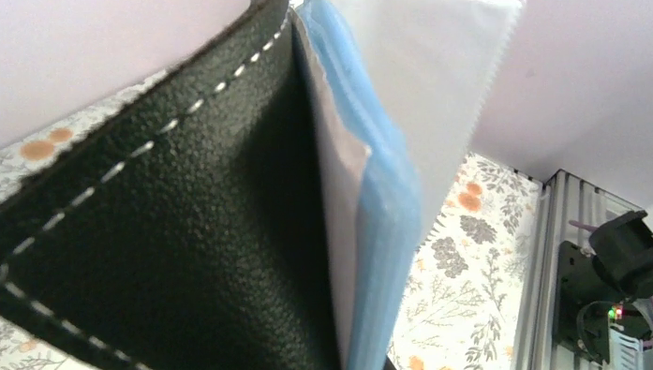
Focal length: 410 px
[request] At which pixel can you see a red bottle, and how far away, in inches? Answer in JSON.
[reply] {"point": null, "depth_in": null}
